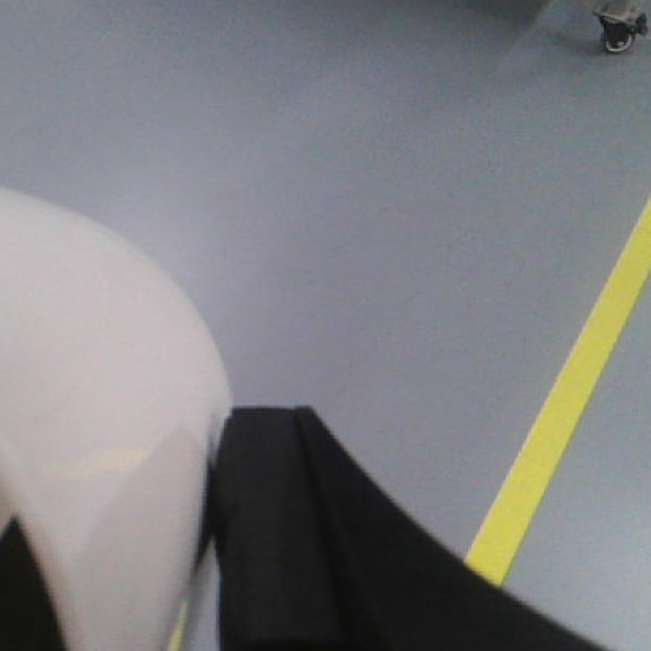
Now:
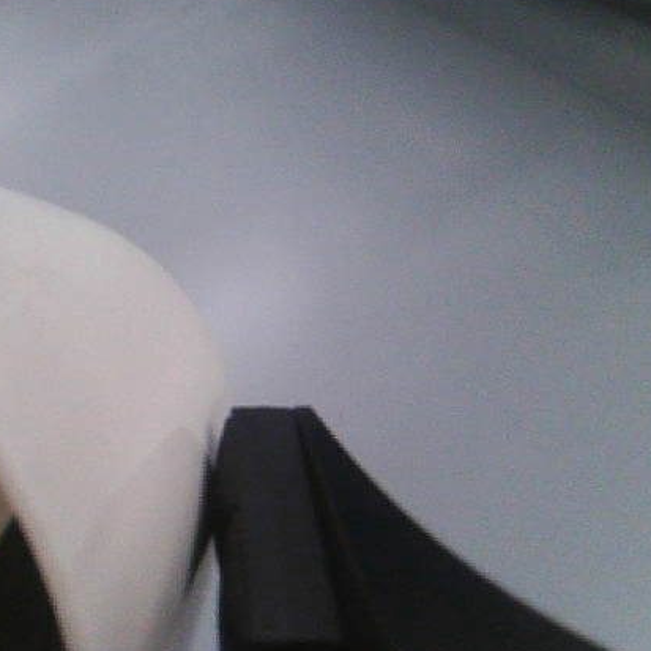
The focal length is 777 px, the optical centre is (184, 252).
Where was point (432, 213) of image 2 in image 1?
[282, 96]
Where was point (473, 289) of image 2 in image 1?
[322, 149]
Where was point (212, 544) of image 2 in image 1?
on the gripper
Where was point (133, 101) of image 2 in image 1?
[8, 39]
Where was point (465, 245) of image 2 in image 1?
[312, 117]
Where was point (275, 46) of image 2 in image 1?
out of view
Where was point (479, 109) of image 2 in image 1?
[312, 10]
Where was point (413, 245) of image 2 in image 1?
[270, 122]
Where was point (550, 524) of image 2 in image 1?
[401, 307]
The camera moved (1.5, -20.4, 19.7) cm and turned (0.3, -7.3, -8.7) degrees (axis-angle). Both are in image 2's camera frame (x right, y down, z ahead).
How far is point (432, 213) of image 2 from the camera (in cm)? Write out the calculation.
Match in image 1: (282, 96)
Lens distortion: small
With the camera's turn undone = (282, 96) rotated by (-0.3, 7.3, 8.7) degrees = (407, 121)
Shift in y = 121 - 213 = -92 px
Pixels from centre = 121 - 252 = -131 px
Depth = (focal length * move down - pixels from centre * move ahead) / shift = (777 * (-20.4) - (-131) * 19.7) / (-92) = (-15850.8 - (-2580.7)) / (-92) = -13270.1 / (-92) = 144.2 cm
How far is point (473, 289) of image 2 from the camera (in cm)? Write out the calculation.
Match in image 1: (322, 149)
Lens distortion: small
With the camera's turn undone = (322, 149) rotated by (-0.3, 7.3, 8.7) degrees = (441, 180)
Shift in y = 180 - 289 = -109 px
Pixels from centre = 180 - 252 = -72 px
Depth = (focal length * move down - pixels from centre * move ahead) / shift = (777 * (-20.4) - (-72) * 19.7) / (-109) = (-15850.8 - (-1418.4)) / (-109) = -14432.4 / (-109) = 132.4 cm
